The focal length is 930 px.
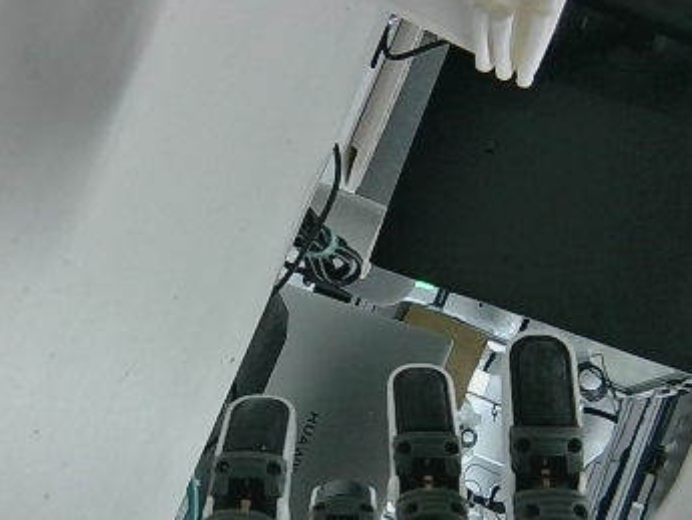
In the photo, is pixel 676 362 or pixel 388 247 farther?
pixel 388 247

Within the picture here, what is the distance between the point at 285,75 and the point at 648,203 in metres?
0.455

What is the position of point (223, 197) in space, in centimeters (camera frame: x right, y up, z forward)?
(-5.8, 2.9, 44.5)

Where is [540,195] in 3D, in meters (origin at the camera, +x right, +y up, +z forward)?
(0.173, 0.057, 0.834)

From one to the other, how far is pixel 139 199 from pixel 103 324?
50mm

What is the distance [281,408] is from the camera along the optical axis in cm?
23.7

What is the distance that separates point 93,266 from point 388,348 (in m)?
0.645

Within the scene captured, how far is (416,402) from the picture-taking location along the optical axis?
0.249m

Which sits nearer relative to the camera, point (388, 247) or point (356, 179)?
point (388, 247)

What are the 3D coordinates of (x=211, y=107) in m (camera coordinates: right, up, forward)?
(-0.055, 0.062, 0.385)

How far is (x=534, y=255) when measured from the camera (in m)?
0.824

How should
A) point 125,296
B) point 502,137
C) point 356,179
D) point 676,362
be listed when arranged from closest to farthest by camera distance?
1. point 125,296
2. point 676,362
3. point 502,137
4. point 356,179

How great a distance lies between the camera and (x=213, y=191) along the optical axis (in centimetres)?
42.7

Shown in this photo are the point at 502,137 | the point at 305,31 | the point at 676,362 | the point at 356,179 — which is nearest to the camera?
the point at 305,31

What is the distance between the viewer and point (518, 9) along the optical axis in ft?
0.724

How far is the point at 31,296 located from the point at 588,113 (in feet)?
2.139

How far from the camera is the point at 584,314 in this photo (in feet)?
2.649

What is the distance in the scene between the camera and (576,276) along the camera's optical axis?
814 mm

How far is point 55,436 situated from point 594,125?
24.40 inches

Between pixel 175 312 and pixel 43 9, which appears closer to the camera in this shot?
pixel 43 9

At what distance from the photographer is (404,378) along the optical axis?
260 mm

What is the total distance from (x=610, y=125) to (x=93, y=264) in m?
0.615

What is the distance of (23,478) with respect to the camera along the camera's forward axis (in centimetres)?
33.2
